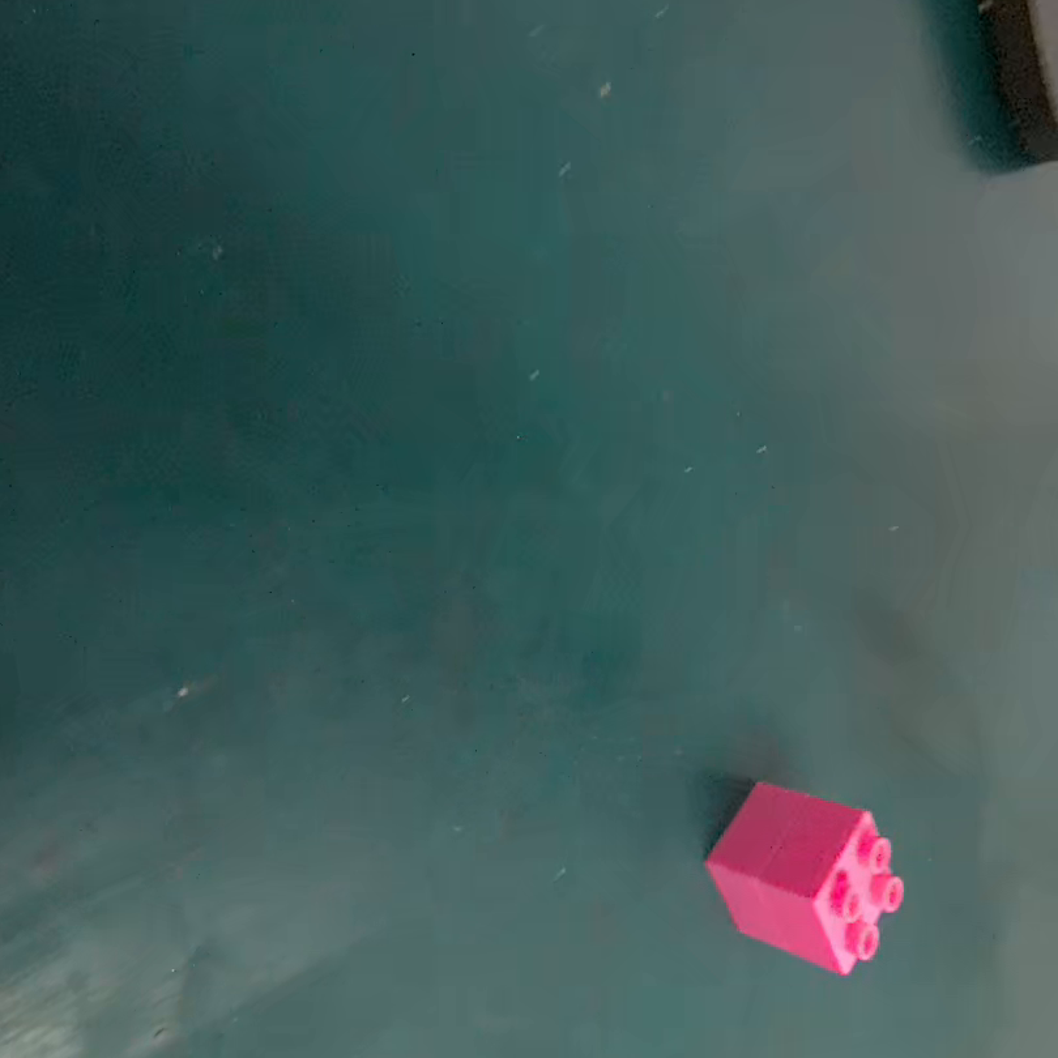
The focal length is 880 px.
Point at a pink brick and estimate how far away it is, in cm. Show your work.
Position in the image: (803, 875)
Edge pixels: (721, 837), (893, 910)
Span in the image = sqrt((893 - 721)^2 + (910 - 837)^2) = 187 px
Physical span ≈ 5.0 cm
Depth = focal length * physical span / span in the image = 880 * 5.0 / 187 = 23.5 cm
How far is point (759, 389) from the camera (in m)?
0.242
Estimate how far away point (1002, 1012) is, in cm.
43.7
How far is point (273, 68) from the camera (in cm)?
14.2
